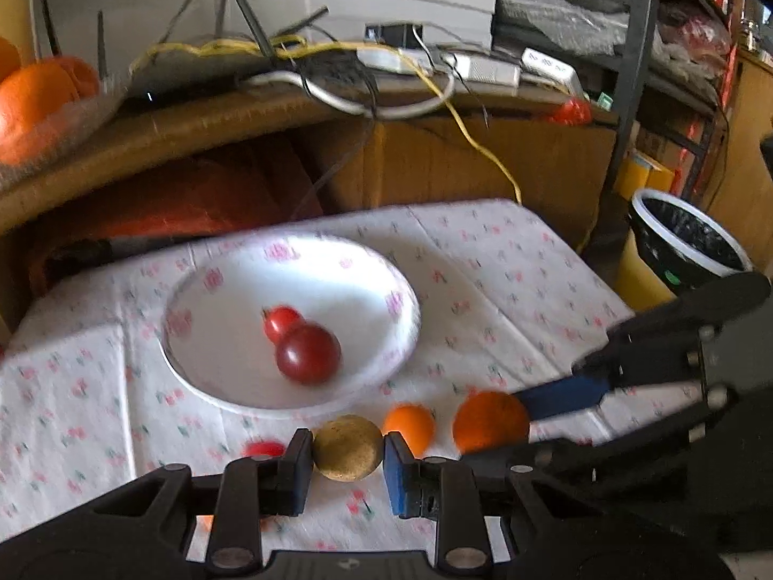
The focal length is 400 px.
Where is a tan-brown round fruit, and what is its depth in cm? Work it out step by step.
Location: (347, 448)
Endpoints: (346, 415), (349, 481)
Apparent span = √((349 - 346)² + (481 - 415)²) = 66 px
Actual span ≈ 2.6 cm
Distance = focal length · actual span / apparent span = 400 · 2.6 / 66 = 15.8 cm
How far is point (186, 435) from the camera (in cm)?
23.7
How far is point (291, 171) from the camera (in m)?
0.496
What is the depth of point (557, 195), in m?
0.502
